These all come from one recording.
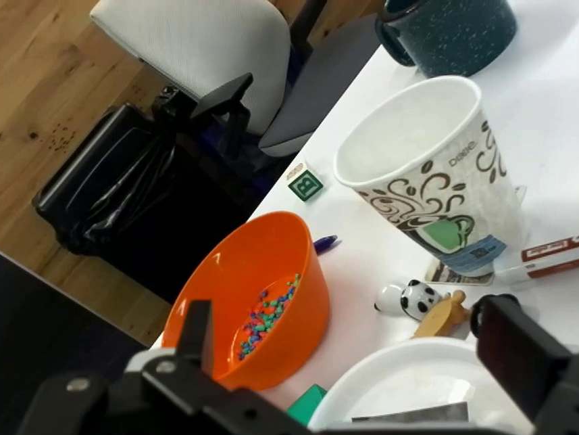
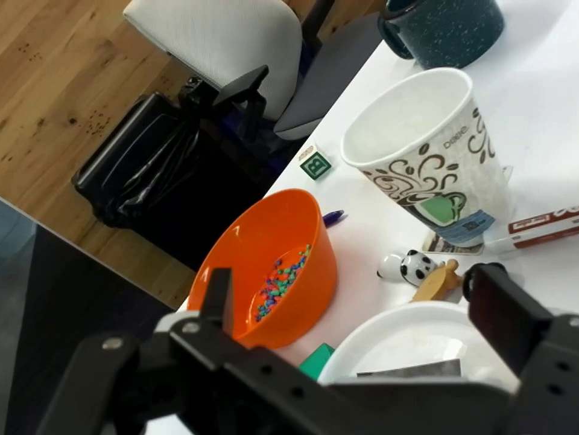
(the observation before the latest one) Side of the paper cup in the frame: right.
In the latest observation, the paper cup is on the right.
